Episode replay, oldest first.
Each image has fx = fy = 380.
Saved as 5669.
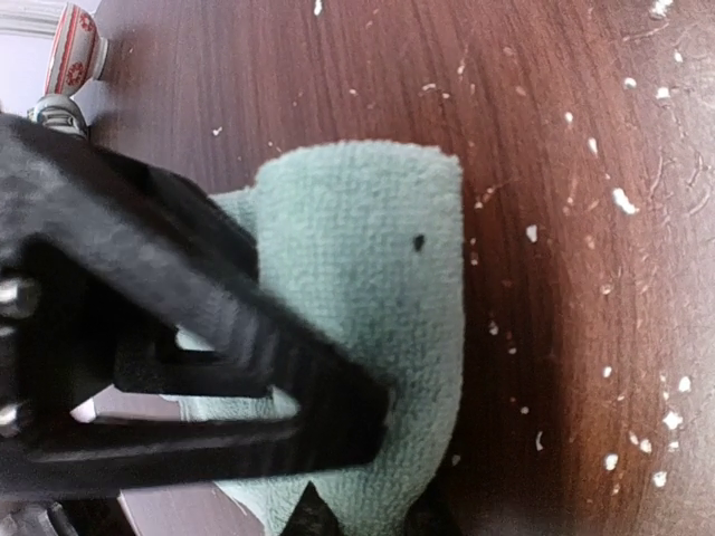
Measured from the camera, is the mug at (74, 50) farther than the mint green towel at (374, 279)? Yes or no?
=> yes
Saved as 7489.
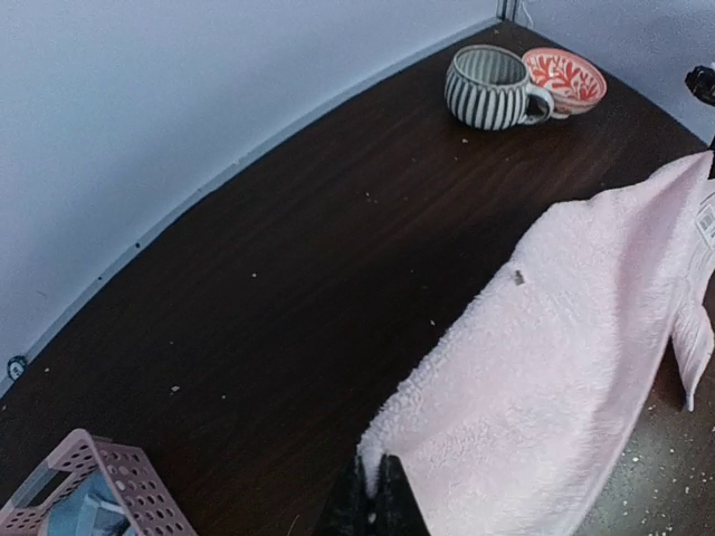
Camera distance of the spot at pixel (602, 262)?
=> roughly 27.0cm
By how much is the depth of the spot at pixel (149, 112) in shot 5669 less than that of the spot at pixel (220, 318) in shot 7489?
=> 15.6cm
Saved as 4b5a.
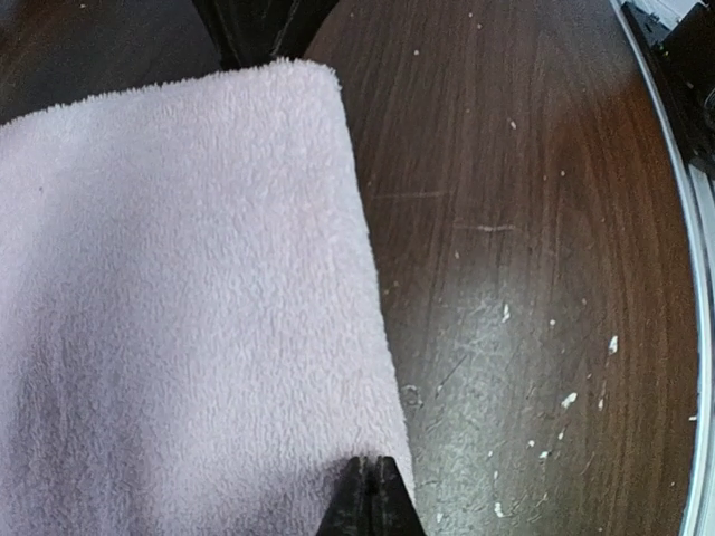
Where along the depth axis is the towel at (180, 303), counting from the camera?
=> roughly 10.2cm
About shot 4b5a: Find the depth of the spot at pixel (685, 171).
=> roughly 17.2cm
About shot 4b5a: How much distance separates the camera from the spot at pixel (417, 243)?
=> roughly 12.8cm
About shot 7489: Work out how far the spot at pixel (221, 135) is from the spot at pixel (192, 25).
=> roughly 14.7cm
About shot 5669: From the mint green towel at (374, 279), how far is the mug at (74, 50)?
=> roughly 39.5cm
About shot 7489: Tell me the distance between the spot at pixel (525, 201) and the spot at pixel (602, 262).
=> roughly 12.5cm
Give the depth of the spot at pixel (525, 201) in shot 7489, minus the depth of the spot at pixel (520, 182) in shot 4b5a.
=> 22.7cm
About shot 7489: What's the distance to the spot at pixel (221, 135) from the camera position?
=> roughly 41.4cm
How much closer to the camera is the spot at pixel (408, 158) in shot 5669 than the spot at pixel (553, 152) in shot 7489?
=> 32.9cm
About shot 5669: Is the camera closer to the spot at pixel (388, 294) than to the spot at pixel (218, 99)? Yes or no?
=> yes
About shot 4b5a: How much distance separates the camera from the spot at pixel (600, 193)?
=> roughly 15.1cm
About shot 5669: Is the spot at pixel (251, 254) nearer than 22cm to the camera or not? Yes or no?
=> yes
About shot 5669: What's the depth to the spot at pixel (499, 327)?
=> roughly 8.1cm
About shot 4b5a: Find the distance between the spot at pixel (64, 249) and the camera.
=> roughly 10.1cm
